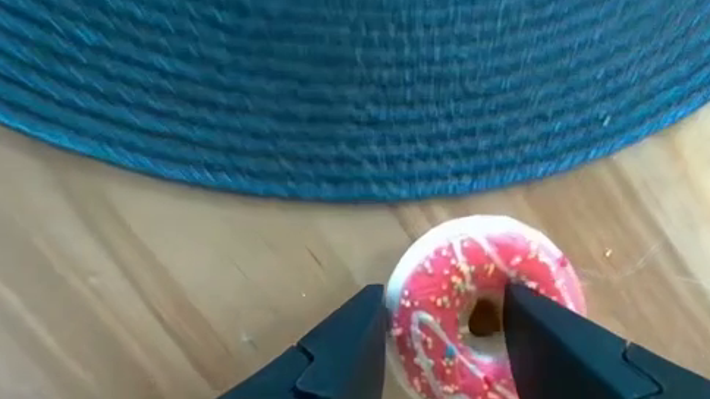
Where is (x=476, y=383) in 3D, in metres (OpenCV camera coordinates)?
(0.026, 0.039, 0.097)

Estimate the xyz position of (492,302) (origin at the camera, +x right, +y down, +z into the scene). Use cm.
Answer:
(3.1, 2.4, 10.6)

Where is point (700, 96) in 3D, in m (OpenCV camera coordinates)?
(0.095, -0.029, 0.123)

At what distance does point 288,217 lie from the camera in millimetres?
120

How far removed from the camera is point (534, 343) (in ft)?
0.268

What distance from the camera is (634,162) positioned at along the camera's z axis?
12.5cm

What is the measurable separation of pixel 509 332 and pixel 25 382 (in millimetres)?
110

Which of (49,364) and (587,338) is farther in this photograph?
(49,364)

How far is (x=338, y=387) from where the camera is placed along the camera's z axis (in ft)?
0.203

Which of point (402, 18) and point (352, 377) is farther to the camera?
point (402, 18)

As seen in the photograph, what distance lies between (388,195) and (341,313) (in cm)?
4.0

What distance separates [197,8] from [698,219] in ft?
0.469

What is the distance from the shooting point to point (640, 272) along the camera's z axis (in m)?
0.120

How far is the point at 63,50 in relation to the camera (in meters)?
0.122

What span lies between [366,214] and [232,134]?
3.8 cm

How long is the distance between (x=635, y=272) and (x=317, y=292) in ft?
0.278

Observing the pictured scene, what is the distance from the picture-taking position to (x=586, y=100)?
12.3 cm

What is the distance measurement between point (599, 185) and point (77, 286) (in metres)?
0.133

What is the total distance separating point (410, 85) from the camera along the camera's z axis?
122mm

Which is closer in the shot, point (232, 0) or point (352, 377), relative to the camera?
point (352, 377)

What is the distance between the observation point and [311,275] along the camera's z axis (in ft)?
0.388
